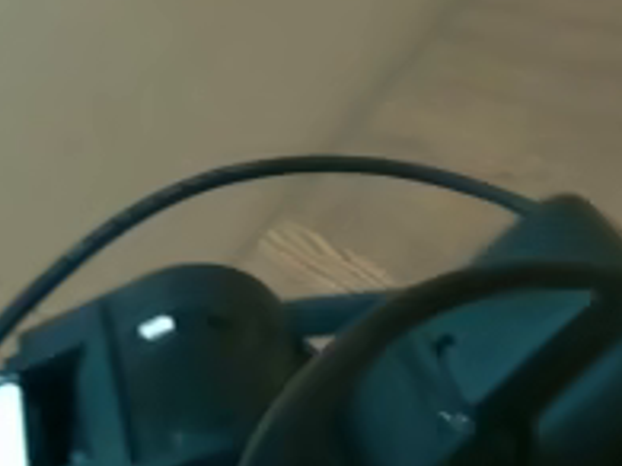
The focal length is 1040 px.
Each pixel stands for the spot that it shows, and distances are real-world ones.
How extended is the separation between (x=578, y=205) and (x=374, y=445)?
0.076 meters

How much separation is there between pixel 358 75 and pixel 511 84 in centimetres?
16.6

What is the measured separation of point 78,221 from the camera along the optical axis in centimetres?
91.9

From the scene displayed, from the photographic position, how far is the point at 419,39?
1.054 meters

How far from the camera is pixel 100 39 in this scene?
0.884 meters

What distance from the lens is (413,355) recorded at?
0.851 feet

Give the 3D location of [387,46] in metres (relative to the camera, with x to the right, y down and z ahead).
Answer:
(0.072, -0.181, 1.039)

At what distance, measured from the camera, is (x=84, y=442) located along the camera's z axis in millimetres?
226

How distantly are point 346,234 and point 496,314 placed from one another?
686 millimetres

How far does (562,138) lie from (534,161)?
0.091 ft

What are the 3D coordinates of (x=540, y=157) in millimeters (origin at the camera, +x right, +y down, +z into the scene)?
(180, -58, 848)

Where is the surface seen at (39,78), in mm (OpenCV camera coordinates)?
(-229, -129, 865)

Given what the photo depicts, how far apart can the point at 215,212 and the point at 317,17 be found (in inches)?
8.05

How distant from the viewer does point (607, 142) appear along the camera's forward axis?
0.814 meters

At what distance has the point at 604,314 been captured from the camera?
9.43 inches

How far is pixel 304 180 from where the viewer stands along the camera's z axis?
1.027 metres

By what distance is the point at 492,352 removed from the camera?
24.6cm

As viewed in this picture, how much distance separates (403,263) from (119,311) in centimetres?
62.1
